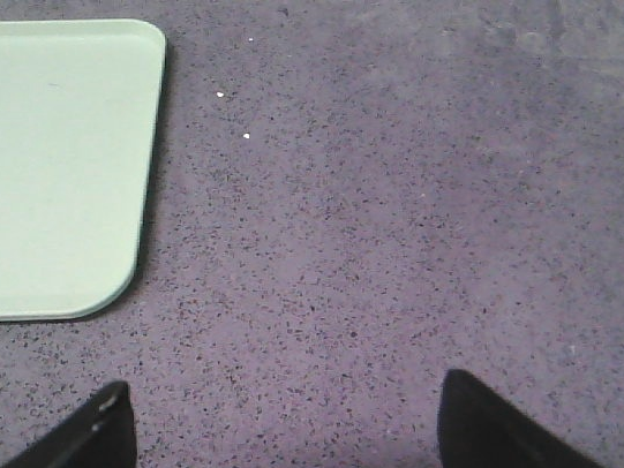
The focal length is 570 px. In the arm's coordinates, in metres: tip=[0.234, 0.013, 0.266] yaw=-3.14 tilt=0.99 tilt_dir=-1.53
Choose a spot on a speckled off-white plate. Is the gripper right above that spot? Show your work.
Speckled off-white plate: at (37, 110)
Spot straight below the gripper: below the image
Error right in the image: about -0.187 m
Error up in the image: about 0.285 m
Image right, in the arm's axes = (cos(yaw), sin(yaw)) = (cos(-3.14), sin(-3.14)) = (-1.000, -0.002)
Image up, in the arm's axes = (-sin(yaw), cos(yaw)) = (0.002, -1.000)
Move = error right * image right + error up * image up = -0.187 * (-1.000, -0.002) + 0.285 * (0.002, -1.000) = (0.188, -0.285) m
New position = tip + move = (0.234, 0.013) + (0.188, -0.285) = (0.422, -0.272) m
Distance to move = sqrt(0.188^2 + (-0.285)^2) = 0.341 m
Lined up (within 0.02 m)? 0.341 >= 0.02, so no
